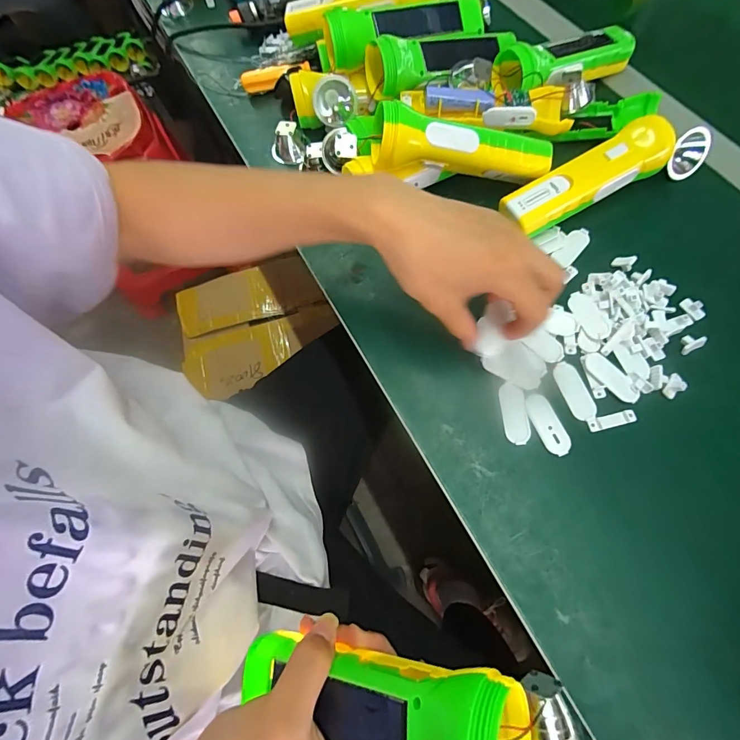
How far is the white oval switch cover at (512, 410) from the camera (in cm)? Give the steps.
Edge pixels: (507, 382), (519, 446)
True size ≈ 5.1 cm
Size in pixels = √((519 - 507)² + (446 - 382)²) = 65 px
Focal length ≈ 390 px
Distance from the camera = focal length · true size / size in pixels = 390 · 5.1 / 65 = 30.6 cm
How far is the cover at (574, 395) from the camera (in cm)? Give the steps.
Edge pixels: (559, 363), (590, 422)
True size ≈ 5.4 cm
Size in pixels = √((590 - 559)² + (422 - 363)²) = 67 px
Distance from the camera = focal length · true size / size in pixels = 390 · 5.4 / 67 = 31.4 cm
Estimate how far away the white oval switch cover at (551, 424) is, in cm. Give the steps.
Edge pixels: (529, 394), (565, 455)
True size ≈ 5.5 cm
Size in pixels = √((565 - 529)² + (455 - 394)²) = 71 px
Distance from the camera = focal length · true size / size in pixels = 390 · 5.5 / 71 = 30.2 cm
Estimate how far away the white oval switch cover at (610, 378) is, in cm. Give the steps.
Edge pixels: (584, 356), (638, 399)
True size ≈ 5.6 cm
Size in pixels = √((638 - 584)² + (399 - 356)²) = 69 px
Distance from the camera = focal length · true size / size in pixels = 390 · 5.6 / 69 = 31.7 cm
